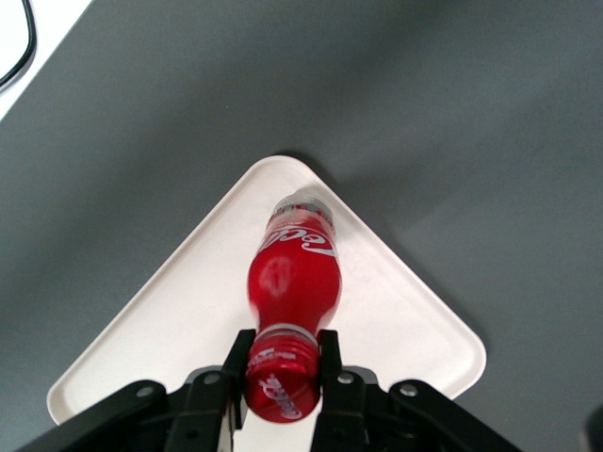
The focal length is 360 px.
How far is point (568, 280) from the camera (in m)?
0.295
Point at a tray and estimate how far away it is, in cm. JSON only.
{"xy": [179, 325], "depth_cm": 34.2}
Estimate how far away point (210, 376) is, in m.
0.111
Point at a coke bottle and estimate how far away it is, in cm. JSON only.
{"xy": [294, 278], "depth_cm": 16.4}
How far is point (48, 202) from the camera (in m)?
0.328
